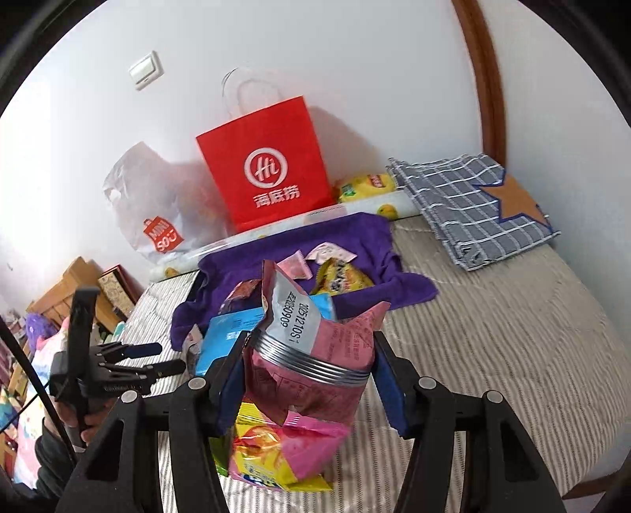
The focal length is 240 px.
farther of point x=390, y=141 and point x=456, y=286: point x=390, y=141
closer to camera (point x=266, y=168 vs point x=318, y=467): point x=318, y=467
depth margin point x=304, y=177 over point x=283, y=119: 8 cm
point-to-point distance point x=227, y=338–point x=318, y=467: 16 cm
